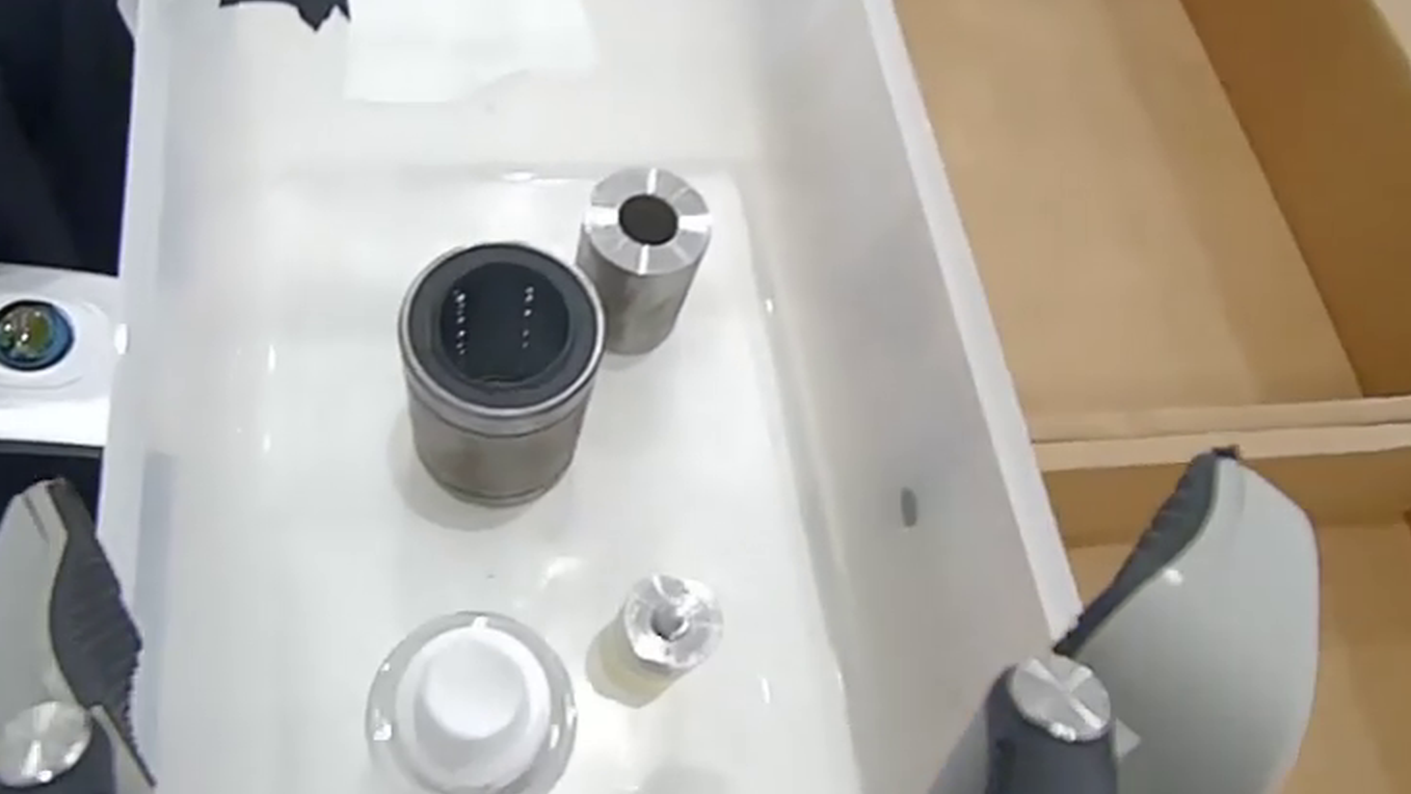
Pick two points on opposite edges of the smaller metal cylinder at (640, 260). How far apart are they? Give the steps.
Physical size ≈ 3.5 cm
Opposite edges: (580, 234), (691, 283)
Size in the image = √((691 − 580)² + (283 − 234)²) = 121 px
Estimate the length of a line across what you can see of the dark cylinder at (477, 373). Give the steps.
Physical size ≈ 4.6 cm
Opposite edges: (405, 373), (596, 373)
Size in the image = 596 − 405 = 191 px
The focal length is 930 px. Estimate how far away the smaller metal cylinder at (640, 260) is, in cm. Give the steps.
Depth = focal length × physical size ÷ size in the image = 930 × 3.5 ÷ 121 = 26.9 cm
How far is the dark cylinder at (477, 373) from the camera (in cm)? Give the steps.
Depth = focal length × physical size ÷ size in the image = 930 × 4.6 ÷ 191 = 22.4 cm
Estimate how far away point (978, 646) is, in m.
0.209
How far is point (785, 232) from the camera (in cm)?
31.7
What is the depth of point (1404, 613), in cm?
29.5
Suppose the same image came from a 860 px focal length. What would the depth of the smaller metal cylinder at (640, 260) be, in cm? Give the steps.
Depth = focal length × physical size ÷ size in the image = 860 × 3.5 ÷ 121 = 24.9 cm
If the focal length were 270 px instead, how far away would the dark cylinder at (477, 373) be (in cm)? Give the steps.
Depth = focal length × physical size ÷ size in the image = 270 × 4.6 ÷ 191 = 6.5 cm
